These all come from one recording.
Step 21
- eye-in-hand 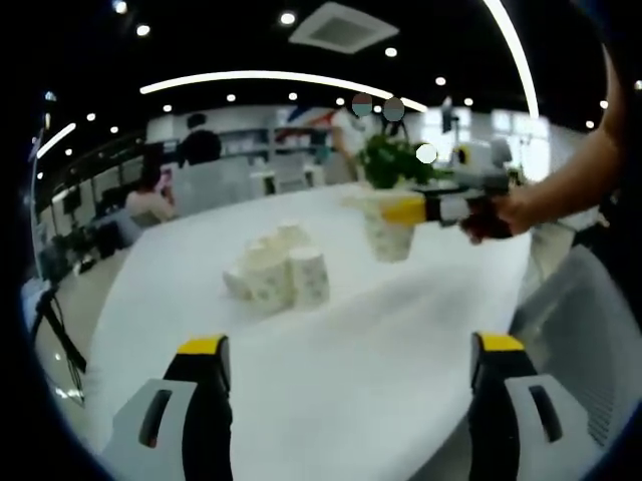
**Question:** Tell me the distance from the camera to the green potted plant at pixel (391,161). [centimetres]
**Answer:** Approximately 72.6cm.

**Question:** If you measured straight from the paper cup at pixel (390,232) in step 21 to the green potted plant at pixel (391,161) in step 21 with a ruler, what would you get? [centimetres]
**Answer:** Approximately 57.0cm.

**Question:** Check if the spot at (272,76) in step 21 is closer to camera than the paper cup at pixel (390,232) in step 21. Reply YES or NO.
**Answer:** NO.

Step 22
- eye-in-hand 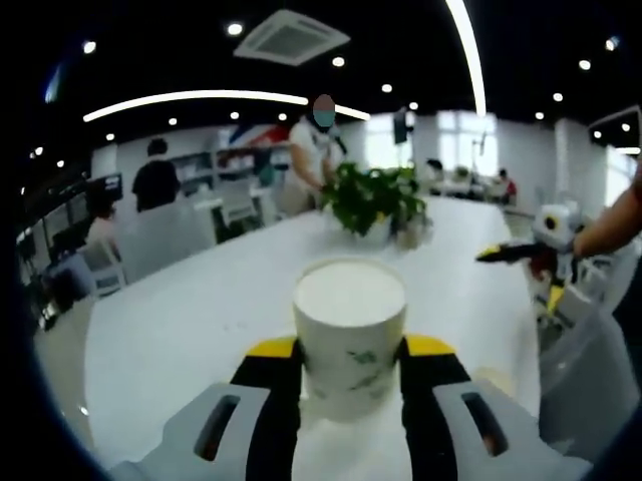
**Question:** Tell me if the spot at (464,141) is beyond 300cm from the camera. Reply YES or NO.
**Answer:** YES.

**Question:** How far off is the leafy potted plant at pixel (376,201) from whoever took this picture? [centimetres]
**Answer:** Approximately 67.5cm.

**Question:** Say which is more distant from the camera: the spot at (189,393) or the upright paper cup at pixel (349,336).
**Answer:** The spot at (189,393).

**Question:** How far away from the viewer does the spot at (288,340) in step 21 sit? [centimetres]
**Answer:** Approximately 25.1cm.

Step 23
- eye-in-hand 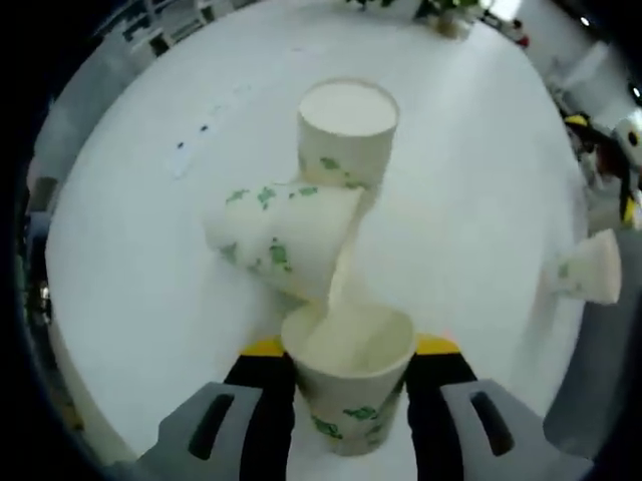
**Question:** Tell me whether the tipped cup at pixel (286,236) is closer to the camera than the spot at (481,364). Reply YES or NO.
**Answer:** YES.

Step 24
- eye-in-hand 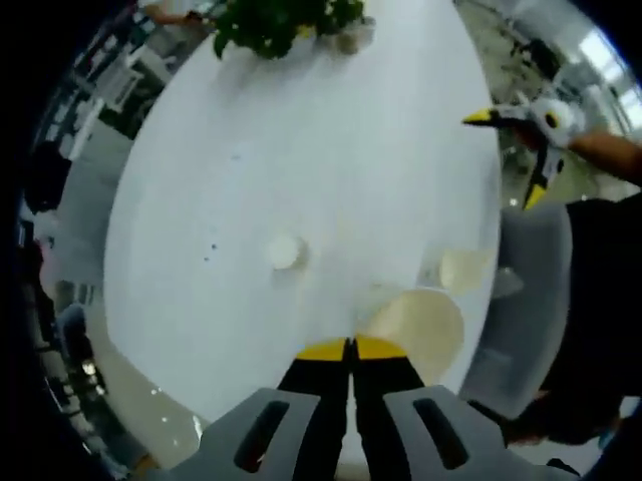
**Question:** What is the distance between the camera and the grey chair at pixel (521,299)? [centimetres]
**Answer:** Approximately 32.4cm.

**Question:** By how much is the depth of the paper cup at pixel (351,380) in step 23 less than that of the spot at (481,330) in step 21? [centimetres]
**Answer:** 17.3cm.

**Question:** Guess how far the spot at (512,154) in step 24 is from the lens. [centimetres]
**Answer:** Approximately 115.6cm.

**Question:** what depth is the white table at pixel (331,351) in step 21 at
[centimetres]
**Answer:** Approximately 23.8cm.

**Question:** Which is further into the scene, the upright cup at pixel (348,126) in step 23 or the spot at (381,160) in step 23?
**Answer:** The spot at (381,160) in step 23.

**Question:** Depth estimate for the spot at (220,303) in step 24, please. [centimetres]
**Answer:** Approximately 38.3cm.

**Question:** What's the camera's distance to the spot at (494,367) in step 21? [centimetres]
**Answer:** Approximately 6.2cm.

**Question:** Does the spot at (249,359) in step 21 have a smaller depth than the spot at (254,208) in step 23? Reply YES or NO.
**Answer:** NO.

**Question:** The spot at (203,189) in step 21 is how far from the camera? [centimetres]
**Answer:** Approximately 94.2cm.

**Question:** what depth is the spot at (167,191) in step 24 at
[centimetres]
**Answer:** Approximately 40.7cm.

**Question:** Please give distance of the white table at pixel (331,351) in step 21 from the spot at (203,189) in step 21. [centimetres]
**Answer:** Approximately 109.6cm.

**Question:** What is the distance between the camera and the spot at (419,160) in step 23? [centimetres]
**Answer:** Approximately 18.3cm.

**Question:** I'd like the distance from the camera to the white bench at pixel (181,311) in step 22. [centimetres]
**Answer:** Approximately 43.9cm.

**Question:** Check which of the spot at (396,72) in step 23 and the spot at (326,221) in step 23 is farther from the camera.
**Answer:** The spot at (396,72) in step 23.

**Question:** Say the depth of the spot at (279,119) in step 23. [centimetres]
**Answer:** Approximately 18.5cm.

